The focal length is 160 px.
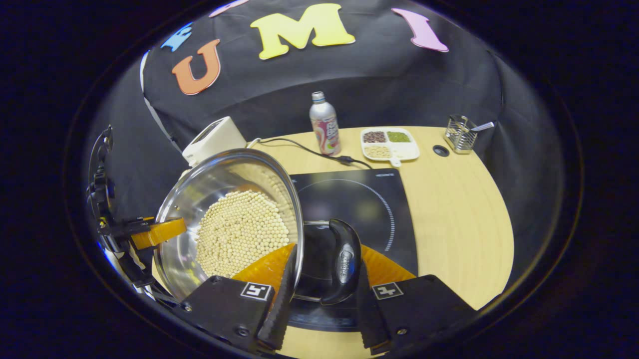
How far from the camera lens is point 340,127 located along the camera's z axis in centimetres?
62.5

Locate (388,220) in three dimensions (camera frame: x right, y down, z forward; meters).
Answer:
(0.102, 0.065, 0.224)

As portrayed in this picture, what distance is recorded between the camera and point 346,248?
4.30 inches

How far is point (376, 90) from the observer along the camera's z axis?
0.475 metres

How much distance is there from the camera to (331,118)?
0.359m

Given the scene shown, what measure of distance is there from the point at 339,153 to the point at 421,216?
288mm

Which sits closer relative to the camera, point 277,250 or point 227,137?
point 277,250

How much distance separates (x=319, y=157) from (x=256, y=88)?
431mm

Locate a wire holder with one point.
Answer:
[459,133]

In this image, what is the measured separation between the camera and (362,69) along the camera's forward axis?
0.413m

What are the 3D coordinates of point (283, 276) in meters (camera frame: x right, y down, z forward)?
(-0.023, 0.066, 0.082)

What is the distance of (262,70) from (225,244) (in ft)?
2.120

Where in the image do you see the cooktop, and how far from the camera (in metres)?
(369,199), 0.259 metres

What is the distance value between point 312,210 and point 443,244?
0.253 m

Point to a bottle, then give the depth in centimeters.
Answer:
(324,124), 36.5 centimeters

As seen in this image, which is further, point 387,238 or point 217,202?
point 217,202

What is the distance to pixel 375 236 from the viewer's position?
210 mm

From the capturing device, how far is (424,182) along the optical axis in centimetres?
30.4

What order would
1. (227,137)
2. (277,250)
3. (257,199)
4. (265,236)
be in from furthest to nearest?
1. (227,137)
2. (257,199)
3. (265,236)
4. (277,250)

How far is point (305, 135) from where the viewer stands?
55.5cm
